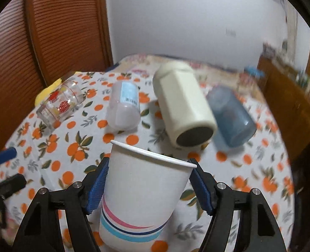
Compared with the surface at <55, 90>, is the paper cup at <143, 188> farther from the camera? no
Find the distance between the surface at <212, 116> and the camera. From where the picture was taken, the surface at <212, 116> is about 15.8 centimeters away.
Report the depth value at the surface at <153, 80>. In this image, the depth of the surface at <153, 80> is roughly 23.1 centimeters.
